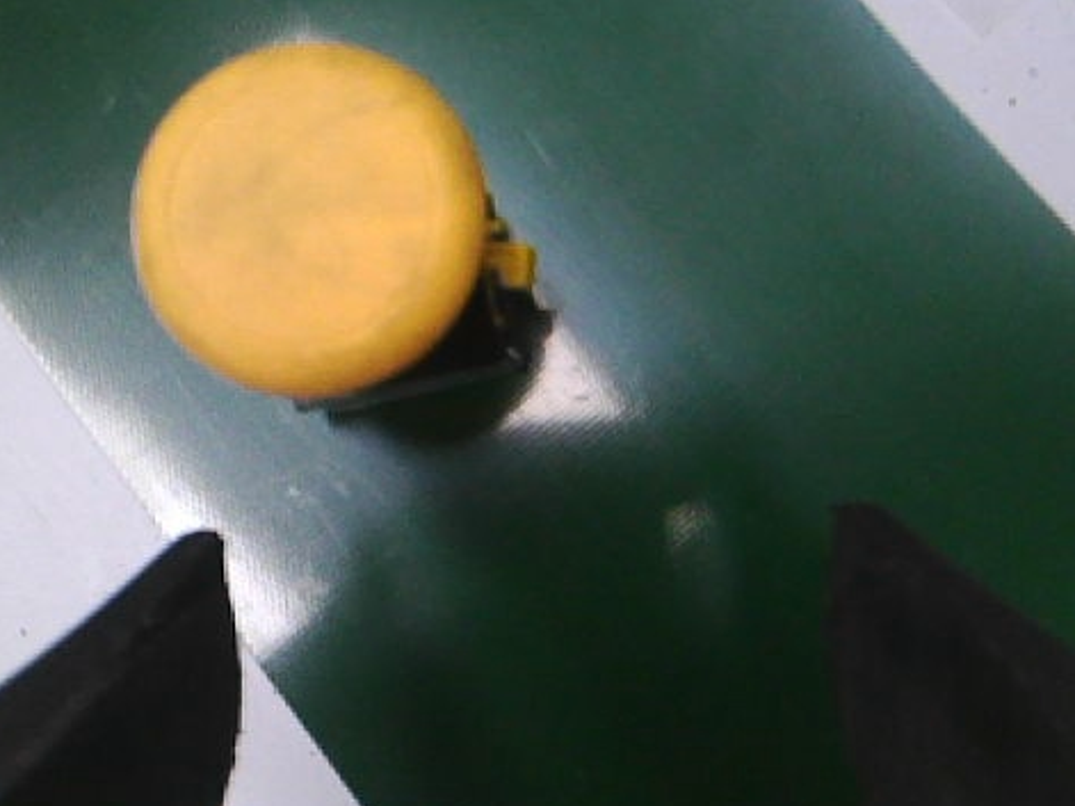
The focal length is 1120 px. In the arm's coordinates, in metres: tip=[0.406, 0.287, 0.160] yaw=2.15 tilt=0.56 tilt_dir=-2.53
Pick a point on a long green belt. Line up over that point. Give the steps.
Long green belt: pixel (539, 613)
Where the gripper would land: (555, 580)
Gap right in the picture ≈ -0.003 m
Gap up in the picture ≈ -0.005 m
Picture right, in the arm's axes = (cos(yaw), sin(yaw)) = (cos(2.15), sin(2.15)) = (-0.547, 0.837)
Picture up, in the arm's axes = (-sin(yaw), cos(yaw)) = (-0.837, -0.547)
Move = gap right × picture right + gap up × picture up = -0.003 × (-0.547, 0.837) + (-0.005) × (-0.837, -0.547) = (0.006, 0.000) m
New position = tip + move = (0.406, 0.287) + (0.006, 0.000) = (0.412, 0.287) m
Distance to move = √(0.006² + 0.000²) = 0.006 m
Lined up before the move (within 0.02 m)? 0.006 < 0.02, so yes
